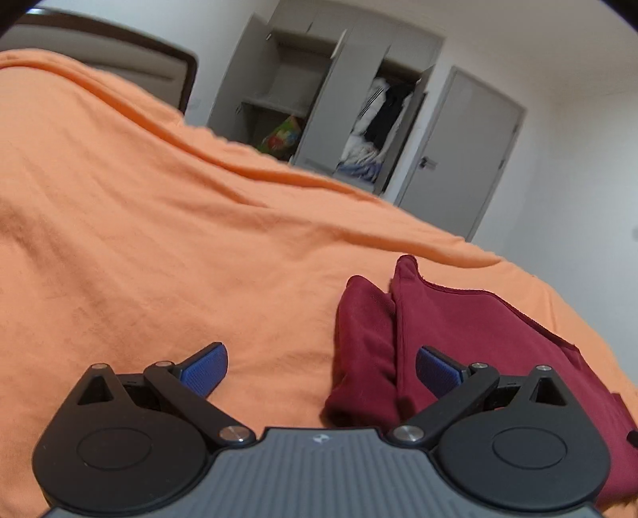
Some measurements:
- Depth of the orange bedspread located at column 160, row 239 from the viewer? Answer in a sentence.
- That's 18.9 centimeters.
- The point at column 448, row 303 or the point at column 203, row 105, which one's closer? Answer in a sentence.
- That would be the point at column 448, row 303.
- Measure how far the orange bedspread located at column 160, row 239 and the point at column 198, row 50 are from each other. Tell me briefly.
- About 250.5 centimeters, straight-line.
